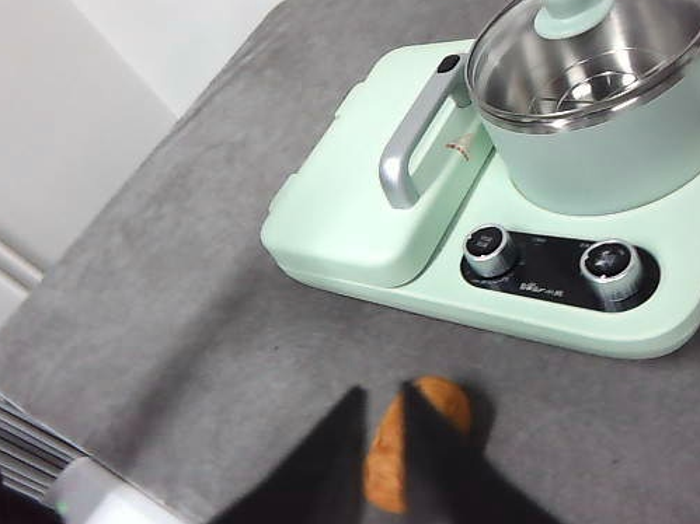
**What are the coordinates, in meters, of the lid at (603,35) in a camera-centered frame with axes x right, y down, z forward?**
(0.140, -0.138, 0.399)

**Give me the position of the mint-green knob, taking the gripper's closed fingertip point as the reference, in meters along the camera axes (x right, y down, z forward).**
(0.114, -0.179, 0.251)

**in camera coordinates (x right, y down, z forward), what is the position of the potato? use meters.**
(0.002, 0.134, 0.392)

